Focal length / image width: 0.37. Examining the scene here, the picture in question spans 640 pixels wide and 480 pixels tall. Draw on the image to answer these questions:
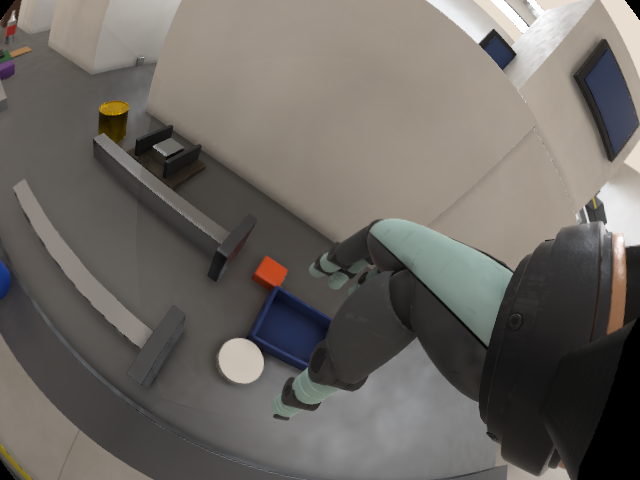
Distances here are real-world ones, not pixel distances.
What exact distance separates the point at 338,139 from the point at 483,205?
38.1 centimetres

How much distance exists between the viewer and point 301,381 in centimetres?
9.8

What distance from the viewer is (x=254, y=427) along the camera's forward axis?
0.799 feet

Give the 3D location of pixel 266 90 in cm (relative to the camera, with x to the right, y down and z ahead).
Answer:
(-10.8, -30.2, 39.7)

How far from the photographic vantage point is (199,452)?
0.508ft

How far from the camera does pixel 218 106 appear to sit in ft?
1.430

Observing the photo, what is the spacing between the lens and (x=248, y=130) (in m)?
0.460

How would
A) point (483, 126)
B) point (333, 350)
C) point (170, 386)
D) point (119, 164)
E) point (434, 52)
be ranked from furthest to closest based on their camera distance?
1. point (483, 126)
2. point (119, 164)
3. point (434, 52)
4. point (170, 386)
5. point (333, 350)

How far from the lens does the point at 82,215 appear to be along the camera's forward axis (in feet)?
0.821

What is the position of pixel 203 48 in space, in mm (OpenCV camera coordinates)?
(-259, -425, 350)

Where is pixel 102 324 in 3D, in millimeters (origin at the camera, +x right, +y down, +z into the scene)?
(-294, 114, 203)

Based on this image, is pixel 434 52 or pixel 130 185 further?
pixel 130 185

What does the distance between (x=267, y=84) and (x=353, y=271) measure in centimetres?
41.2

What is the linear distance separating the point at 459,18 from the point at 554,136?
3.360 metres

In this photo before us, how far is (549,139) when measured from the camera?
0.357 meters

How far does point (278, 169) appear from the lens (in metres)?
0.503

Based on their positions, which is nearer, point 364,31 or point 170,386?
point 170,386

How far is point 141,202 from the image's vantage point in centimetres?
34.2

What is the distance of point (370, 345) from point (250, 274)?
35.8 centimetres

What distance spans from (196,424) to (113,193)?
40.9 cm

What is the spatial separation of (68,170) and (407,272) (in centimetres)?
58.2

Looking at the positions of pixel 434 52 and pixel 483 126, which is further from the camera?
pixel 483 126

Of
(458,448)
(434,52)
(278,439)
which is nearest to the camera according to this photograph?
(278,439)
